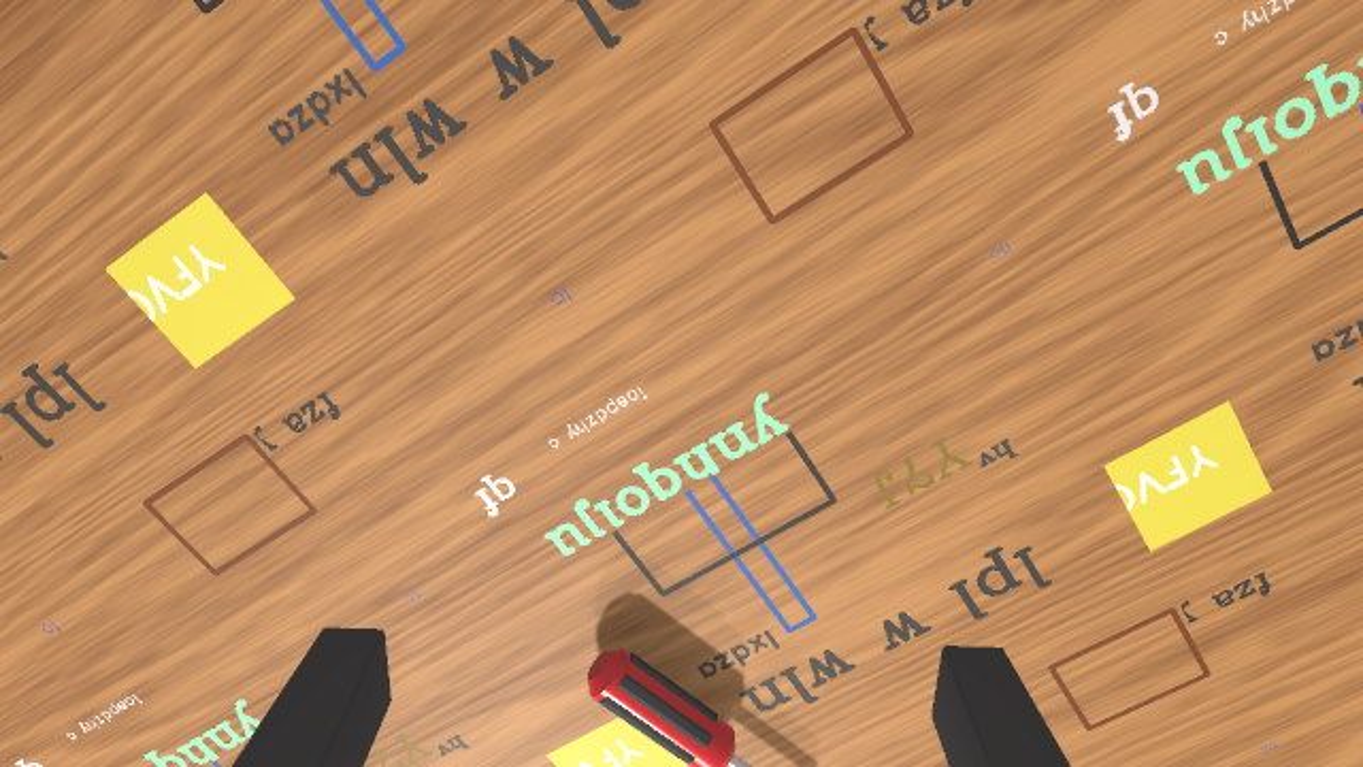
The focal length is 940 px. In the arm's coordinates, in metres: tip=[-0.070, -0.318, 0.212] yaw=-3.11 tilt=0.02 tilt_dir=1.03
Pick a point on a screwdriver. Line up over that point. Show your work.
Screwdriver: at (661, 710)
Going straight down, the gripper lands at: (678, 329)
Offset right in the picture ~ -0.001 m
Offset up in the picture ~ -0.100 m
Picture right, in the arm's axes = (cos(yaw), sin(yaw)) = (cos(-3.11), sin(-3.11)) = (-1.000, -0.032)
Picture up, in the arm's axes = (-sin(yaw), cos(yaw)) = (0.032, -1.000)
Move = offset right * picture right + offset up * picture up = -0.001 * (-1.000, -0.032) + (-0.100) * (0.032, -1.000) = (-0.002, 0.100) m
Goal = tip + move = (-0.070, -0.318) + (-0.002, 0.100) = (-0.072, -0.218) m
Length of the move = sqrt((-0.002)**2 + 0.100**2) = 0.100 m
Already lined up (within 0.02 m)? 0.100 >= 0.02, so no
